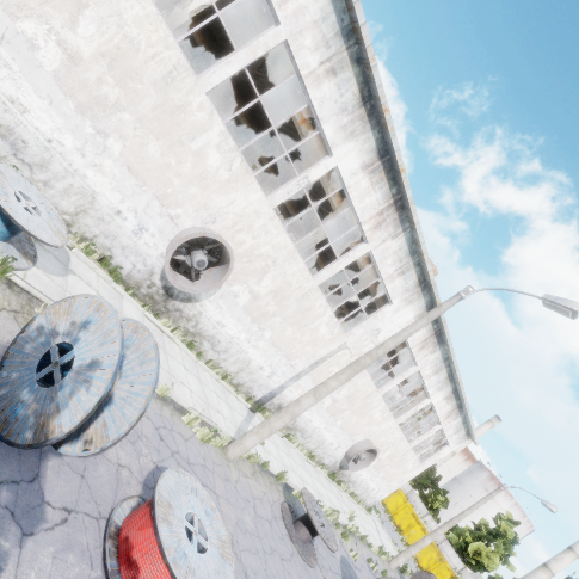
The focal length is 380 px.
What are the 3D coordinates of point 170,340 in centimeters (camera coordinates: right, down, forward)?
(-409, 173, 1301)

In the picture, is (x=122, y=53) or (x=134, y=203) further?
(x=134, y=203)

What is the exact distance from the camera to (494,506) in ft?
227

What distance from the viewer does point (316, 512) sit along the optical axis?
13464 millimetres

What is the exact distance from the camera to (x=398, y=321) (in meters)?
18.8

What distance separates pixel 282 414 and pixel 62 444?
712 centimetres

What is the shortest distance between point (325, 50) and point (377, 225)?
6504mm

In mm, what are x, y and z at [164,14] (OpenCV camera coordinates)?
(-3756, -8237, 11035)

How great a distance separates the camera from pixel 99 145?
9665 millimetres

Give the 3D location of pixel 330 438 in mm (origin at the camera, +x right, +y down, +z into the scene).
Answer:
(2315, 8538, 22385)

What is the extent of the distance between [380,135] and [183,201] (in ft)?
22.6

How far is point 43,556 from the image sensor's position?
15.0ft

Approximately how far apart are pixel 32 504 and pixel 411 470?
29.8 m

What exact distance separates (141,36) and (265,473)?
13.8 metres

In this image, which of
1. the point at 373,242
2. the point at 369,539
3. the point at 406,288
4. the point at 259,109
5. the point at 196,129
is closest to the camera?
the point at 196,129

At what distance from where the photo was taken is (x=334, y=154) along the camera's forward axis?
40.9ft

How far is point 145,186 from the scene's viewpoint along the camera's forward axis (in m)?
10.7

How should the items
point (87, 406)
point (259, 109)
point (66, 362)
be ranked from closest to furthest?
1. point (87, 406)
2. point (66, 362)
3. point (259, 109)

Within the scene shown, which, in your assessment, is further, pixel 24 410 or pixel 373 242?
pixel 373 242

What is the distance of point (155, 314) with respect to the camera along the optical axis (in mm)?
12715

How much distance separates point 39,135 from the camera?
9043 millimetres

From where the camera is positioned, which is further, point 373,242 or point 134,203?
point 373,242

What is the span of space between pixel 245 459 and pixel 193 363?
369 centimetres
